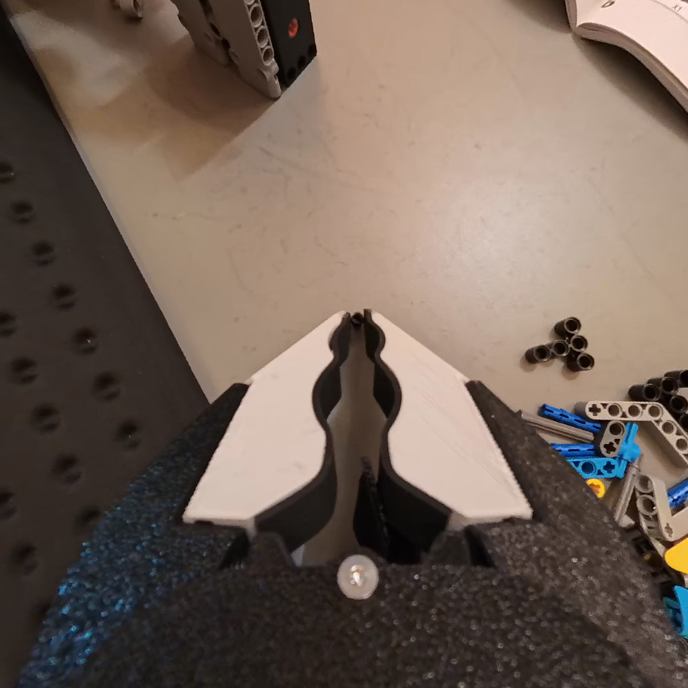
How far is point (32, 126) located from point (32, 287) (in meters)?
0.081

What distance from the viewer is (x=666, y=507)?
129 millimetres

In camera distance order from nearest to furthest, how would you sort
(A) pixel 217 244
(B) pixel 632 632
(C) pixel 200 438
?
(B) pixel 632 632 < (C) pixel 200 438 < (A) pixel 217 244

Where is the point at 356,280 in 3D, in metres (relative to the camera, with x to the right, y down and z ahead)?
(0.006, -0.029, 0.164)

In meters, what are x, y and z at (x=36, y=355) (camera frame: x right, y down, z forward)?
(-0.121, 0.005, 0.146)

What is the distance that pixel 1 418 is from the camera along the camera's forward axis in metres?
0.141

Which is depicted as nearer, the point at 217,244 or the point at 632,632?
the point at 632,632

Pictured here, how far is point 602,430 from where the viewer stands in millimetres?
139

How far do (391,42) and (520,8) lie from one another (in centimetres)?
6.7

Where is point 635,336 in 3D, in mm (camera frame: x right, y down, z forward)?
(128, -3, 149)

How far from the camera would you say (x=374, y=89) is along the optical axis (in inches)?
6.97

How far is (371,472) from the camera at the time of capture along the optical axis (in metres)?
0.149

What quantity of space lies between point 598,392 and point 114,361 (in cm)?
20.2

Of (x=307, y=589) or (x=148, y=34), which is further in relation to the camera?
(x=148, y=34)

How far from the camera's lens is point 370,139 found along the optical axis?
0.173m

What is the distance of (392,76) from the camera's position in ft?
0.582

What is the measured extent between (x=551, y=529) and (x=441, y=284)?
4.63 inches

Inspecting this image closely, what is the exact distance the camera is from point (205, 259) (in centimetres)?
17.1

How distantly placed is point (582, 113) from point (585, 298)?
9.1 centimetres

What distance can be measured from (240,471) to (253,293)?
0.358ft

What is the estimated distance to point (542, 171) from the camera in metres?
0.163

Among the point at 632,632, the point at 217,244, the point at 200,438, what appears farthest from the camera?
the point at 217,244

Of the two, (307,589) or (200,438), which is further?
(200,438)
